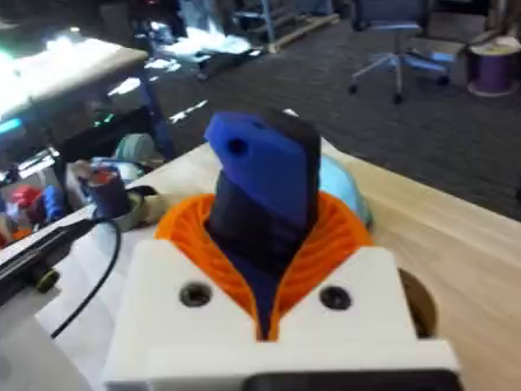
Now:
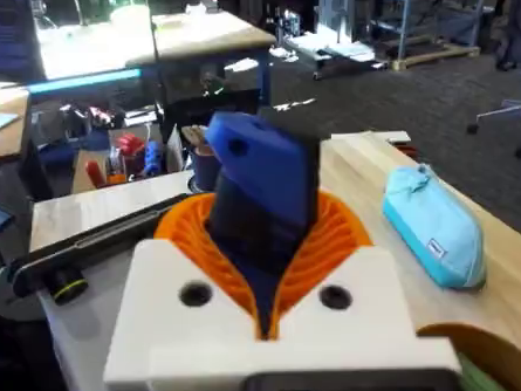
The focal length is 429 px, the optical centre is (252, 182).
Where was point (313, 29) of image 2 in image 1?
[184, 34]
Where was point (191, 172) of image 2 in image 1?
[93, 205]
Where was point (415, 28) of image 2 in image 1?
[277, 10]
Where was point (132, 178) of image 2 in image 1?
[38, 227]
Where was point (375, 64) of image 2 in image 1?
[253, 53]
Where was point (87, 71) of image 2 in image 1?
out of view
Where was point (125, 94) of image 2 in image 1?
[14, 146]
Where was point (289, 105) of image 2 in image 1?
[185, 113]
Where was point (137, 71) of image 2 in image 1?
[16, 121]
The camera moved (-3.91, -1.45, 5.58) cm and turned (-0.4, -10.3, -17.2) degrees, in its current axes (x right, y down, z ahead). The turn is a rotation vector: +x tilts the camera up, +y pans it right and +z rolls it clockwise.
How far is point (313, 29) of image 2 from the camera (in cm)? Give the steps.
Same point in image 1: (184, 34)
Lens distortion: small
With the camera's turn undone = (184, 34) rotated by (0.4, 10.3, 17.2) degrees = (308, 29)
Shift in x = 308 - 313 = -5 px, too small to triangulate
Estimated depth ≈ 483.9 cm
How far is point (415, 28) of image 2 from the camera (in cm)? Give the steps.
Same point in image 1: (277, 10)
Lens distortion: small
With the camera's turn undone = (277, 10) rotated by (0.4, 10.3, 17.2) degrees = (408, 27)
Shift in x = 408 - 415 = -7 px, too small to triangulate
Estimated depth ≈ 463.9 cm
